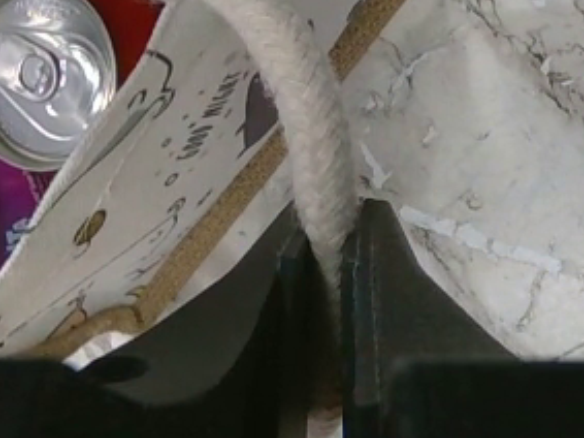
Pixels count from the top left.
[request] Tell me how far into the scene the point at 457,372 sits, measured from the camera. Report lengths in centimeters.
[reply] approximately 3.5 centimeters
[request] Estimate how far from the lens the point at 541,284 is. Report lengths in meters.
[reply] approximately 0.297 meters
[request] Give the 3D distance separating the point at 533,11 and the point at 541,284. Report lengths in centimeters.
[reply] approximately 10.0 centimeters
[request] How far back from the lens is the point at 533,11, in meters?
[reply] approximately 0.279 meters
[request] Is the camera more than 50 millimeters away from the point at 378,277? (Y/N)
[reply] Y
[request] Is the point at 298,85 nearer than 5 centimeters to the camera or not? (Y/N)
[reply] N
